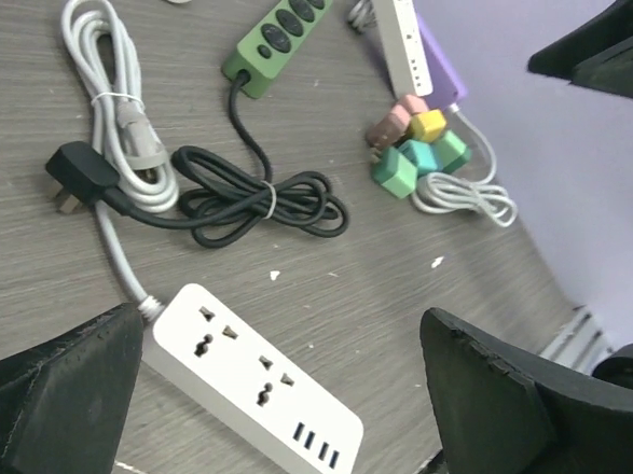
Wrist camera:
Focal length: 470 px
In a pixel editor, which arrow, left or right, would you hold to drag a marker placed on the white power strip near <206, 350> over to the plug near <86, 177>?
A. left
B. right
A
In pixel coordinates with the origin at the top-left and y increasing downward, which has the larger y value: the green socket strip near <266, 47> or the plug?
A. the plug
B. the green socket strip
A
Which way do you tap the plug, right or left in this view, to close the gap between it and the green socket strip near <266, 47>?
A. left
B. right
B
Using a depth slice that isolates whichever of the green socket strip near <266, 47> and the plug is nearer, would the slice exclude the plug?
A. yes
B. no
B
Gripper's trailing side when heading for the white power strip near <206, 350>, camera view: right or left?
A. left
B. right
B
To get the green socket strip near <266, 47> sharp after focusing on the plug, would the focus have to move closer in?
A. yes
B. no
B
